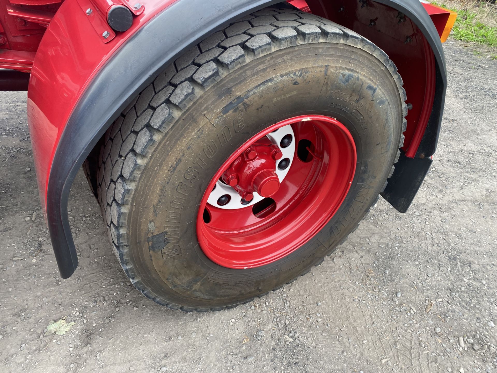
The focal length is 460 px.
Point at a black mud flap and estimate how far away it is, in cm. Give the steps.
Position in the image: (405, 181)
Edge pixels: (393, 206), (418, 158)
Span in pixels = sqrt((418 - 393)^2 + (206 - 158)^2) = 54 px
Real span: about 21.3 cm
Depth = focal length * real span / span in pixels = 460 * 21.3 / 54 = 181.4 cm
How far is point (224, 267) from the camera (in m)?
1.518
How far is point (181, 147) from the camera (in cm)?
120.2
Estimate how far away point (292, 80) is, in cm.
124.1
